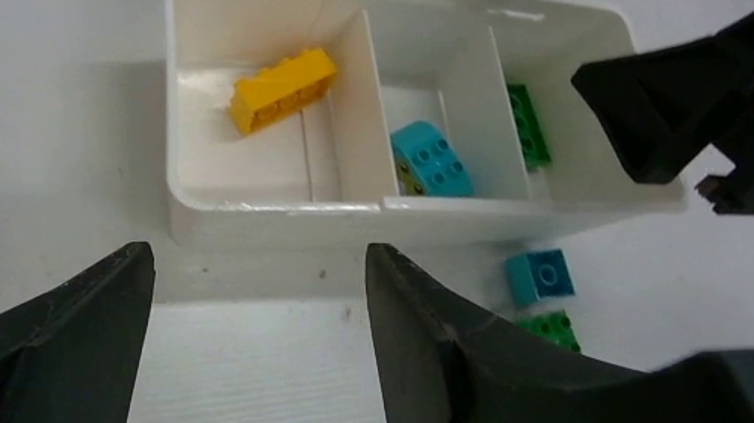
**Question:** Going sideways from the left border of the picture to the cyan lego at [540, 272], would the path cross the yellow lego at [268, 95]'s horizontal position?
**Answer:** Yes

**Question:** Counting pixel columns from the left edge, does the cyan lego at [540, 272] sit in a higher-numbered column than the yellow lego at [268, 95]?
**Answer:** Yes

**Question:** Would the green lego at [537, 156] have a smaller row number than the cyan lego at [540, 272] in an image array where row 0 is the top?
**Answer:** Yes

**Question:** Facing the same way as the lens, would the green lego at [537, 156] be off to your left or right?
**Answer:** Right

